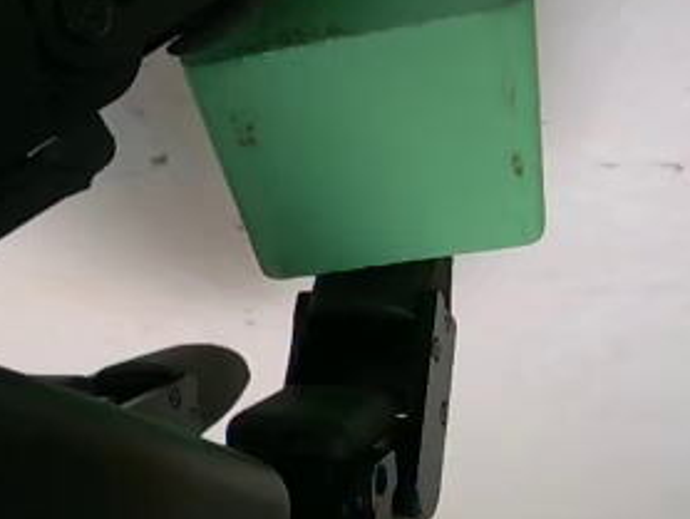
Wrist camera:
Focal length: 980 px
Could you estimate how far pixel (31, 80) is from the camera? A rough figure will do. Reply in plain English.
That's 9 cm.
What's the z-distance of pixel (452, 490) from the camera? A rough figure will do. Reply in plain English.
About 44 cm from the camera.
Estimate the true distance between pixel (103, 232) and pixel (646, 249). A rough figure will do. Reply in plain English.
Around 14 cm, point to point.
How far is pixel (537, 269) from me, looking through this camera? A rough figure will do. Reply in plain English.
About 28 cm from the camera.
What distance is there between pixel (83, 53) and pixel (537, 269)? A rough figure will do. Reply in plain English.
Best guess: 20 cm.
